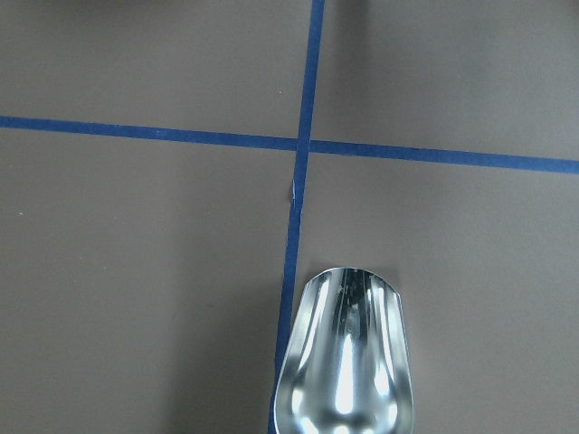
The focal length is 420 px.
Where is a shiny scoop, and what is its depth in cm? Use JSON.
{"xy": [345, 375], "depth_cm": 31.4}
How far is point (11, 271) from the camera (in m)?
0.369
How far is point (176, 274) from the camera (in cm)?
35.2
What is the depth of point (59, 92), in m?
0.366
